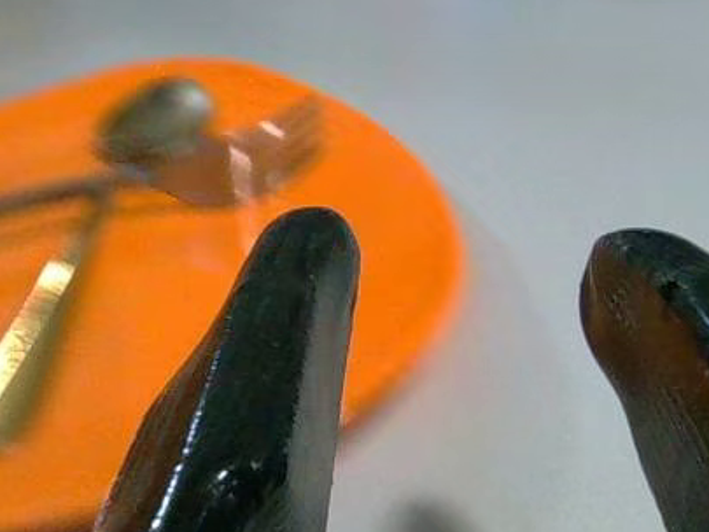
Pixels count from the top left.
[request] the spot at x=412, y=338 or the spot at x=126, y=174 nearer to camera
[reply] The spot at x=412, y=338 is closest.
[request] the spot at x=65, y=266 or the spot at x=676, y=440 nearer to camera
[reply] The spot at x=676, y=440 is closest.
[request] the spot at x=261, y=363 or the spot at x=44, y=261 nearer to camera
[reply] The spot at x=261, y=363 is closest.
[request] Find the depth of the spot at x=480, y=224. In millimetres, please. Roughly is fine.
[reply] That's 238 mm.
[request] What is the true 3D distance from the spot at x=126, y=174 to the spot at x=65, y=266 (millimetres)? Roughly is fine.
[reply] About 52 mm.
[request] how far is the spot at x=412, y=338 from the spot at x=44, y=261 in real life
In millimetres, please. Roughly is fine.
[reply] Somewhere around 118 mm.
